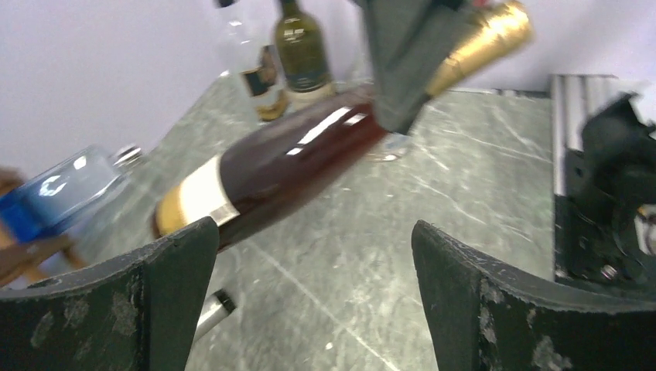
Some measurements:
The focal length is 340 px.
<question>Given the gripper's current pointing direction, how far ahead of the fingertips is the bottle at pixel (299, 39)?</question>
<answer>35.5 cm forward.</answer>
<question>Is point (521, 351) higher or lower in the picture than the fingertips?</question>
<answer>Point (521, 351) is lower in the picture.</answer>
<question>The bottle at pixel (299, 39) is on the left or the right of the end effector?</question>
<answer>Left for the bottle at pixel (299, 39).</answer>
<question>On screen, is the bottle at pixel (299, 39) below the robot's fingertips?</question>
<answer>No.</answer>
